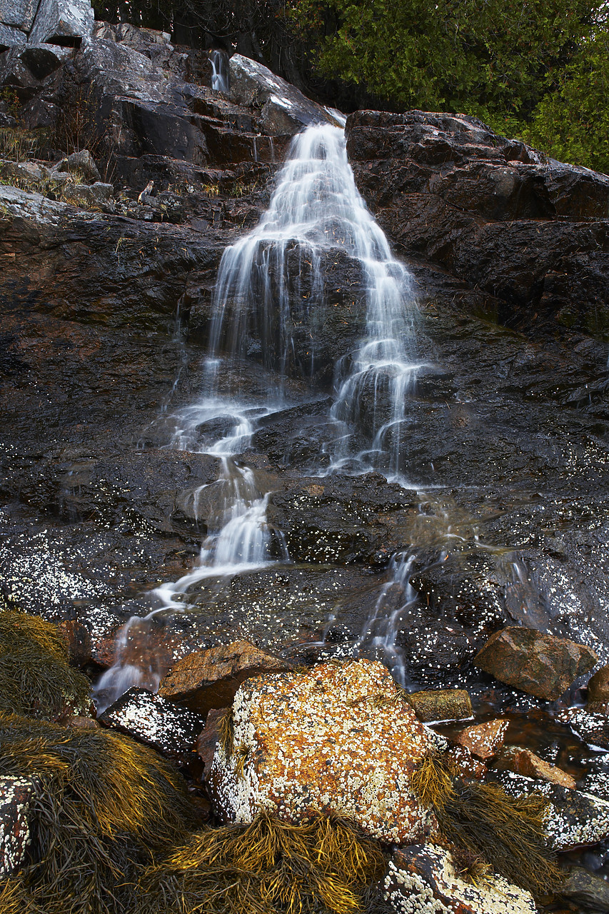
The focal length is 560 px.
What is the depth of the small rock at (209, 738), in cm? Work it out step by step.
Opposite edges: (223, 707), (204, 775)
Actual span ≈ 42.0 cm
Span in pixels = √((223 − 204)² + (775 − 707)²) = 71 px
Depth = focal length × actual span / span in pixels = 560 × 42.0 / 71 = 331.3 cm
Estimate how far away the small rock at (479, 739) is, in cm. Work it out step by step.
Opposite edges: (456, 739), (508, 724)
Actual span ≈ 34.2 cm
Span in pixels = √((508 − 456)² + (739 − 724)²) = 54 px
Depth = focal length × actual span / span in pixels = 560 × 34.2 / 54 = 354.7 cm
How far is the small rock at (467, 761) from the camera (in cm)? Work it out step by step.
Opposite edges: (448, 748), (482, 779)
Actual span ≈ 27.5 cm
Span in pixels = √((482 − 448)² + (779 − 748)²) = 46 px
Depth = focal length × actual span / span in pixels = 560 × 27.5 / 46 = 334.8 cm
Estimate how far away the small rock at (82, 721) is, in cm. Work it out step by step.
Opposite edges: (65, 722), (99, 724)
Actual span ≈ 20.5 cm
Span in pixels = √((99 − 65)² + (724 − 722)²) = 34 px
Depth = focal length × actual span / span in pixels = 560 × 20.5 / 34 = 337.6 cm
